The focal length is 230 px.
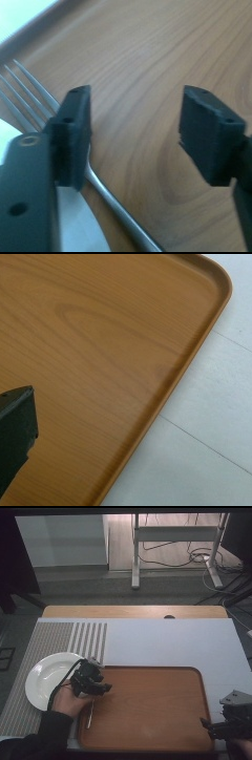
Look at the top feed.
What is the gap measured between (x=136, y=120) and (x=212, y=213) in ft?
0.22

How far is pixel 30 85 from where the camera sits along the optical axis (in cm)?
12.9

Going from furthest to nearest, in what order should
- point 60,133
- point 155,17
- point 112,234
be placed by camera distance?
point 155,17, point 112,234, point 60,133

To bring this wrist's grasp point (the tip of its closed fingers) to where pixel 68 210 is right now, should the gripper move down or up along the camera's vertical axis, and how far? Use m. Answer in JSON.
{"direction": "down", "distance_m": 0.039}

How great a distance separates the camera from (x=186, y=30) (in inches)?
5.90

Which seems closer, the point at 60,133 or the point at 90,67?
the point at 60,133

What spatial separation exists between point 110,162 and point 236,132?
2.72 inches

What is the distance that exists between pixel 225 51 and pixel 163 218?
0.11m

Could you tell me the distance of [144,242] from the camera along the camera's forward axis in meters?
0.12

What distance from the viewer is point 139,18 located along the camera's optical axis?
0.15 meters

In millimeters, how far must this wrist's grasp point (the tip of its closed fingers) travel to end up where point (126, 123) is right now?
25

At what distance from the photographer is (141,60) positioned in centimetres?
14.1

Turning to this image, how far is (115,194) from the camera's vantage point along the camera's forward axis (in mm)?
123

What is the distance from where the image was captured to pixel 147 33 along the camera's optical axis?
14.6 cm

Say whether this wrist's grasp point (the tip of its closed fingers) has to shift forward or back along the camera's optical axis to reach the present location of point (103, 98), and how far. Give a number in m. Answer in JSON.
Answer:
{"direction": "forward", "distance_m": 0.026}

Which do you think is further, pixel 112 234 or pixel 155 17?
pixel 155 17

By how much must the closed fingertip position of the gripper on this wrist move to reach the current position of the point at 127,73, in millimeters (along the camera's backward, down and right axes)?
(-31, -27, -2)

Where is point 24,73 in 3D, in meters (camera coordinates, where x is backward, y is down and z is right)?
(-0.129, -0.030, -0.058)

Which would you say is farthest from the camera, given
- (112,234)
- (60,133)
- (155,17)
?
(155,17)

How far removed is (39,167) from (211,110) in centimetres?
6.3

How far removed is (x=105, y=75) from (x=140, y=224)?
8.7 cm

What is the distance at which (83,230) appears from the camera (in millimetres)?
91

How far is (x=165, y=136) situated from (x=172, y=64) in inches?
1.81

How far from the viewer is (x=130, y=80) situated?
5.43 inches

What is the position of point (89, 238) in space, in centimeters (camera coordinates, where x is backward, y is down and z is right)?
(-9.1, 4.5, -1.5)

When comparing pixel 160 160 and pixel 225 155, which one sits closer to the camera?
pixel 225 155

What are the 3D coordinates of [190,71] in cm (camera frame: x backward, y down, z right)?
(-14.4, -3.4, 4.1)
